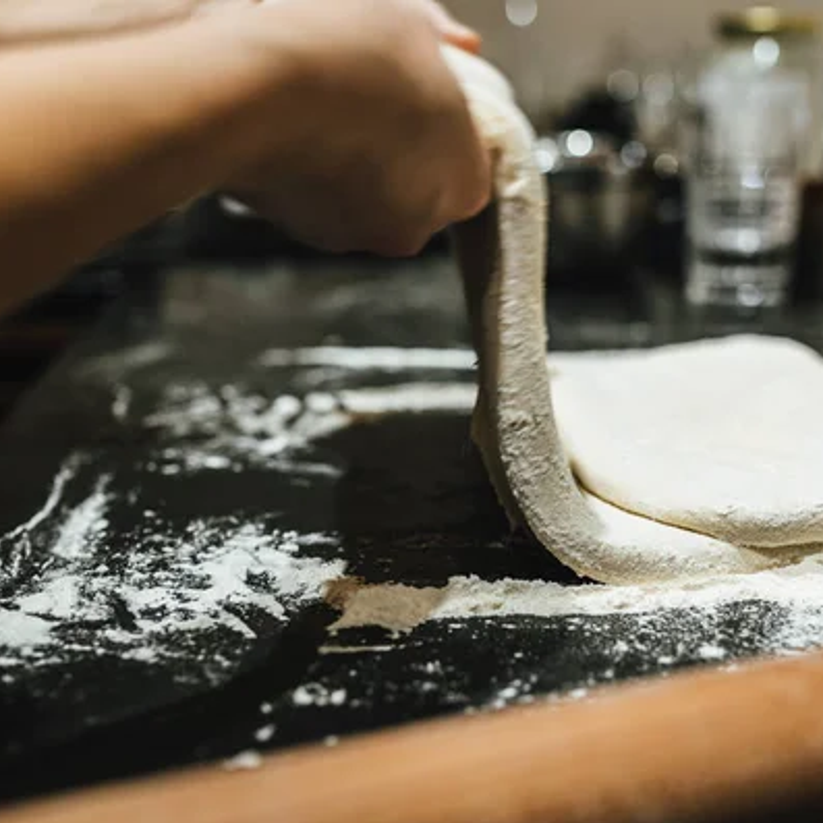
Q1. In this picture, how far from the camera is the glass jar (cm)? Reply in plain English.
A1. It's roughly 105.9 cm from the lens.

Q2. Estimate the distance that separates the point at (x=390, y=687) and the metal pot at (x=591, y=204). Report lengths in cm. Reply in plain English.
A2. Looks like 59.9 cm.

Q3. Does the point at (x=229, y=633) appear closer to the camera than the metal pot in this picture?
A3. Yes.

Q4. what is distance of the point at (x=139, y=264) to the camera
Report lengths in cm. Reply in plain English.
A4. 111.1 cm or so.

Q5. how far apart the glass jar at (x=751, y=156) and the point at (x=96, y=181)
Report lengths in cm. Reply in plain English.
A5. roughly 56.7 cm

Q6. Tell me the distance from the viewpoint to the point at (x=390, y=687). Report lengths in cm. Reply in plain English.
A6. Looks like 61.7 cm.

